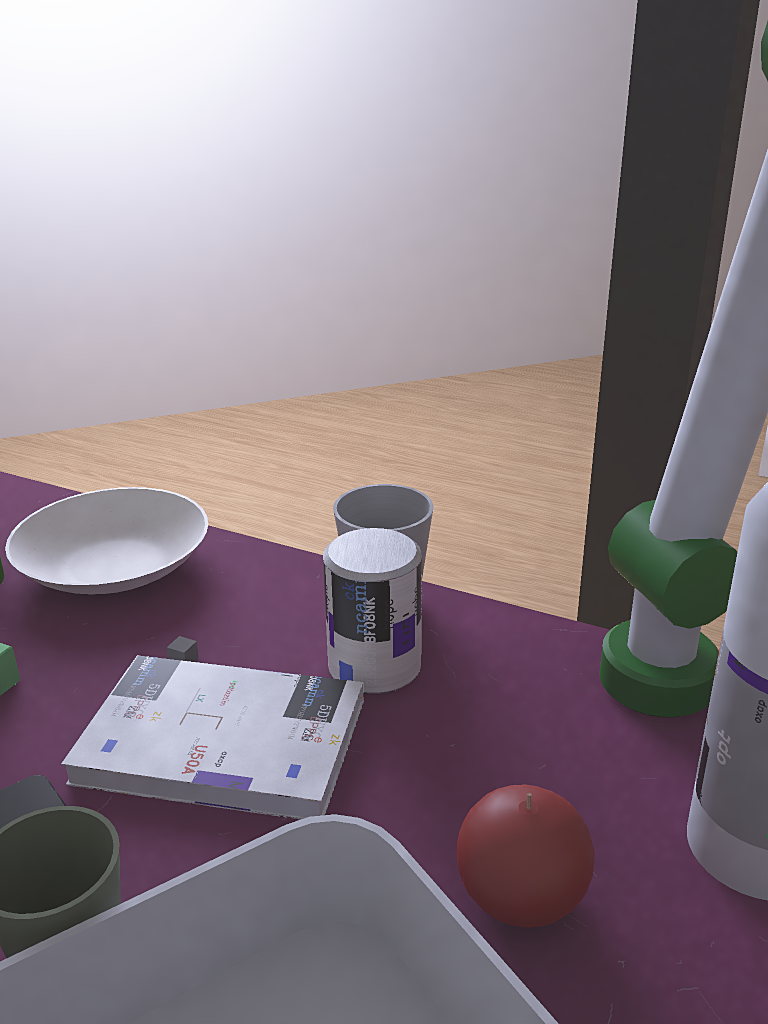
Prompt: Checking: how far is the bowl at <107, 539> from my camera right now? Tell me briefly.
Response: The depth is 966 millimetres.

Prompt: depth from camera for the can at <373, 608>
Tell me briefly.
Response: Depth: 716 millimetres.

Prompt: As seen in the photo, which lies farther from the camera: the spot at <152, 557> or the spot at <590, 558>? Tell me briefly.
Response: The spot at <590, 558> sits farther back.

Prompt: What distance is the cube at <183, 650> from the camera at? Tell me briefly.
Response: Approximately 783 millimetres.

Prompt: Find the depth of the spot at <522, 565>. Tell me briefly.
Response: 2643 millimetres or so.

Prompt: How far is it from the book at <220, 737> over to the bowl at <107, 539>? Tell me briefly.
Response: I get 345 millimetres.

